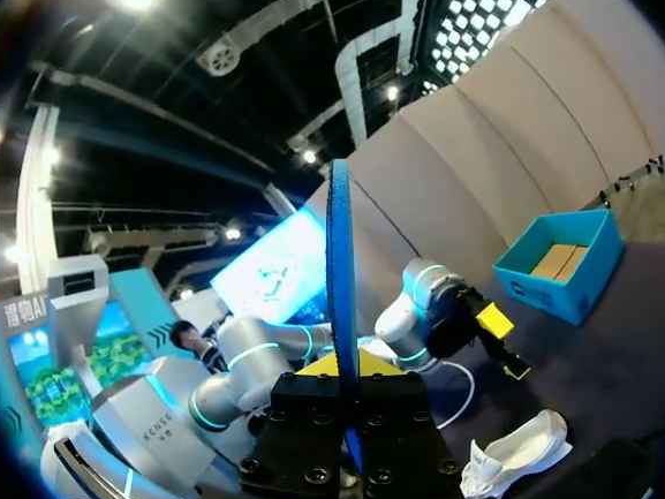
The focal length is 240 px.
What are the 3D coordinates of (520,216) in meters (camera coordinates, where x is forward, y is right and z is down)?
(1.651, 1.634, -0.318)

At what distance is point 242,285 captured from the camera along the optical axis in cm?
183.8

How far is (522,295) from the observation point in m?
0.574

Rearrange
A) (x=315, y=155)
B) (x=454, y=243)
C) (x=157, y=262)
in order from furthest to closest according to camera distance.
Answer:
(x=315, y=155), (x=157, y=262), (x=454, y=243)

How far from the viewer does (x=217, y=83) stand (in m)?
3.017

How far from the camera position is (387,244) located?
6.552 ft

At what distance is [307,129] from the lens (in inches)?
218.69

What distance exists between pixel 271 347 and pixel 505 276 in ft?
2.312

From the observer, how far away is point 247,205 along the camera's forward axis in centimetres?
623.4

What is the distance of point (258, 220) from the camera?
21.395ft

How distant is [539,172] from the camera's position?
1590 mm

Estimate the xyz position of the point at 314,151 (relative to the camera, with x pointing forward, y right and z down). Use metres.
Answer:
(6.148, -0.524, -2.628)

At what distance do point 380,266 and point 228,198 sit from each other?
4956 mm

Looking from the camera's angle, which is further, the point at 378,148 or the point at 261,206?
the point at 261,206

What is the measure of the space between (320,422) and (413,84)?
262.43 inches

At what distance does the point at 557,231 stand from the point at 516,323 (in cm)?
38.2

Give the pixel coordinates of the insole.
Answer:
(338, 266)

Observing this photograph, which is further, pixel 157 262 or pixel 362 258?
pixel 157 262
